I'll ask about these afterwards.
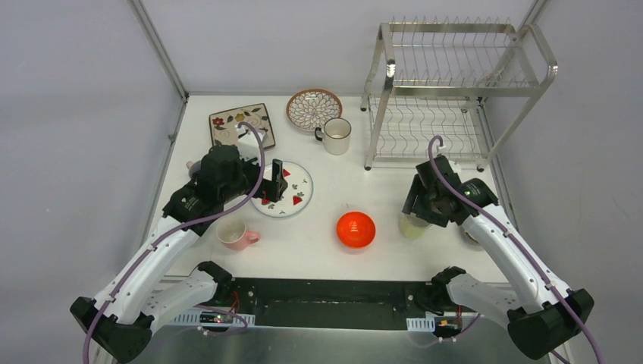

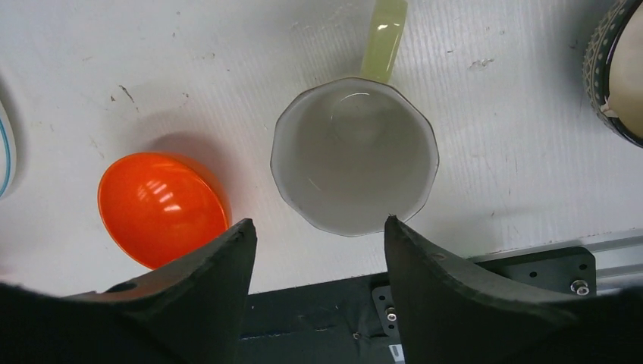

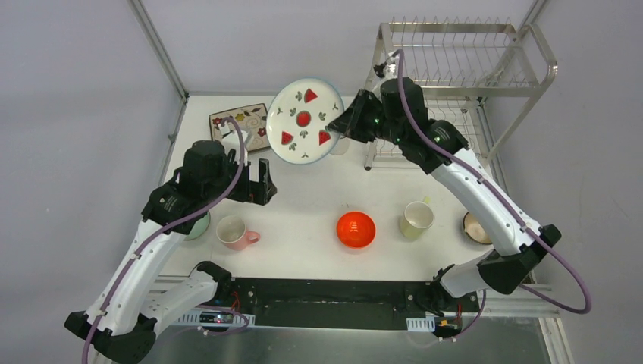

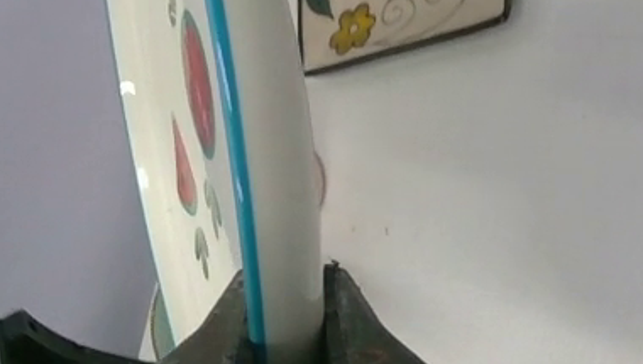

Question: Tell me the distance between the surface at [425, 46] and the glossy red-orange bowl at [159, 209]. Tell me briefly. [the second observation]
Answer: About 26.1 centimetres.

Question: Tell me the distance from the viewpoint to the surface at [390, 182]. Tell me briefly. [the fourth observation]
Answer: 60.9 centimetres from the camera.

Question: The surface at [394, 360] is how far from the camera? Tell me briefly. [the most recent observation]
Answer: 9.5 centimetres from the camera.

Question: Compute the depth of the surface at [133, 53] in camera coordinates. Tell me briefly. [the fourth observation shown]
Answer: Around 26.2 centimetres.

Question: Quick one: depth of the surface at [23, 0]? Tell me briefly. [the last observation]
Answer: Somewhere near 70.0 centimetres.

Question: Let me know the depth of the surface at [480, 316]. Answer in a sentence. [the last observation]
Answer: Its depth is about 53.7 centimetres.

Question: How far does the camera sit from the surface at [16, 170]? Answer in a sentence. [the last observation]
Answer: Its depth is about 72.9 centimetres.

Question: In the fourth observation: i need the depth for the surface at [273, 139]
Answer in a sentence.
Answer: That's 10.0 centimetres.

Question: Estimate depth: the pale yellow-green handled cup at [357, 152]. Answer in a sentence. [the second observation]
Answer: It's about 27.3 centimetres away.

